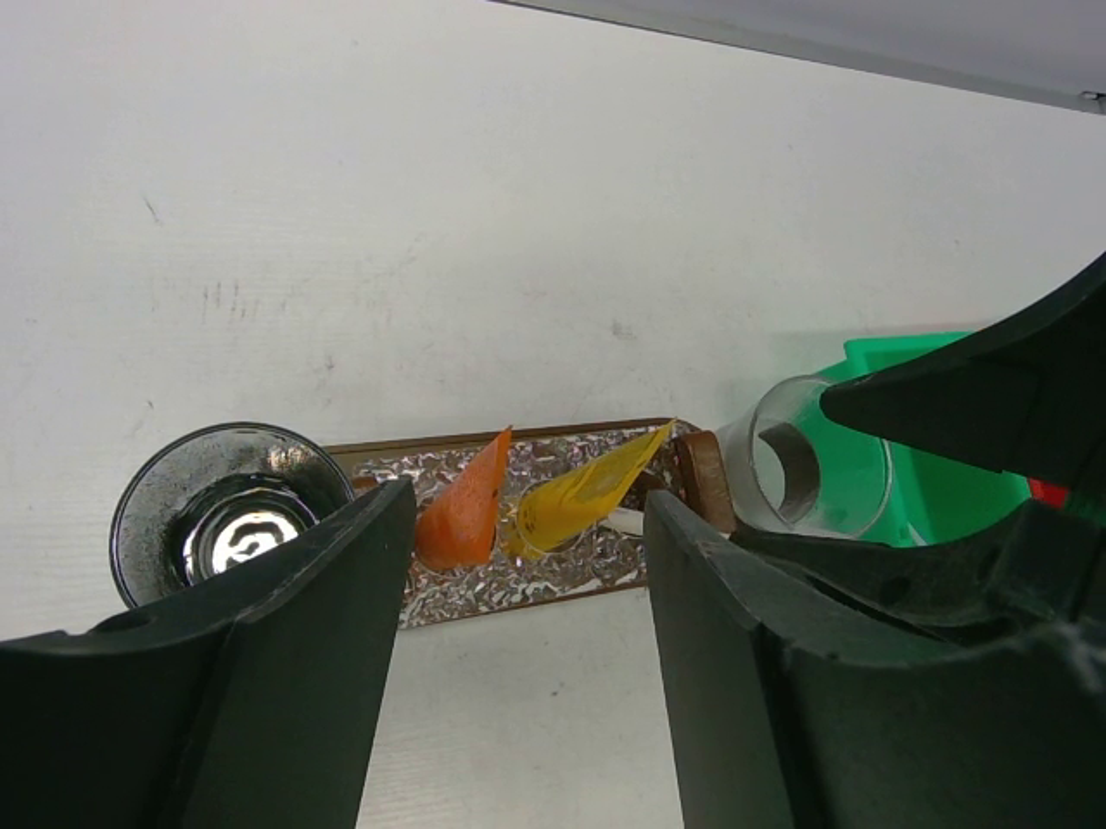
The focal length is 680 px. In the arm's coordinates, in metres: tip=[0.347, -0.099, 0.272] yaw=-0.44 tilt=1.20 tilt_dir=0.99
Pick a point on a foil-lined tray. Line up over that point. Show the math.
Foil-lined tray: pixel (600, 560)
Where the gripper would land: (452, 542)
Offset right in the image ≈ 0.086 m
Offset up in the image ≈ 0.004 m
Image right, in the arm's axes = (cos(yaw), sin(yaw)) = (cos(-0.44), sin(-0.44)) = (0.905, -0.426)
Image up, in the arm's axes = (-sin(yaw), cos(yaw)) = (0.426, 0.905)
Move = offset right × image right + offset up × image up = 0.086 × (0.905, -0.426) + 0.004 × (0.426, 0.905) = (0.080, -0.033) m
Goal = tip + move = (0.347, -0.099) + (0.080, -0.033) = (0.427, -0.132) m
Length of the move = √(0.080² + (-0.033)²) = 0.087 m
Lined up before the move (within 0.02 m)? 0.087 ≥ 0.02, so no
